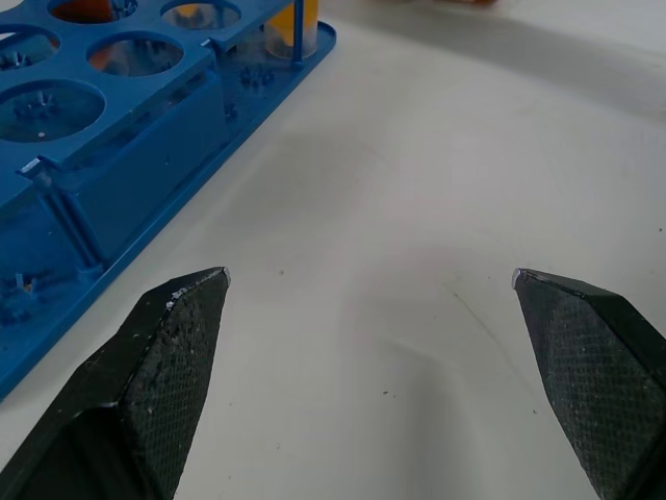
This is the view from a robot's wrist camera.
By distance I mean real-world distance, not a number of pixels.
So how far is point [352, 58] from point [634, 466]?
roughly 23.2 centimeters
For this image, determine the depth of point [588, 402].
roughly 7.3 centimeters
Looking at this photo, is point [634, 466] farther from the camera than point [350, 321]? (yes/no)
no
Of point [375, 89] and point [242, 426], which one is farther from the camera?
point [375, 89]
